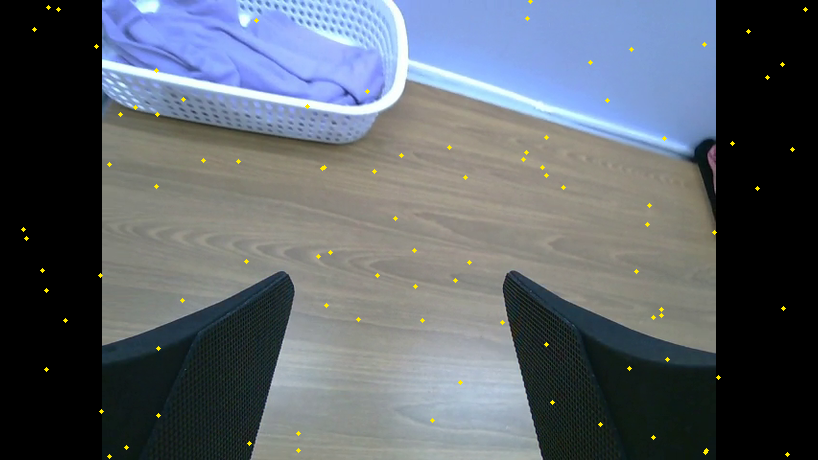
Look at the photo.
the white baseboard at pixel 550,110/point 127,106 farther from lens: the white baseboard at pixel 550,110
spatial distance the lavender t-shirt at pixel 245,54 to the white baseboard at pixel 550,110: 19 inches
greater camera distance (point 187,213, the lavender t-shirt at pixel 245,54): the lavender t-shirt at pixel 245,54
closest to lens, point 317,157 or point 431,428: point 431,428
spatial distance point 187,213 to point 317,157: 6 inches
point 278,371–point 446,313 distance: 7 inches
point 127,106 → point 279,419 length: 14 inches
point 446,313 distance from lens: 16 inches
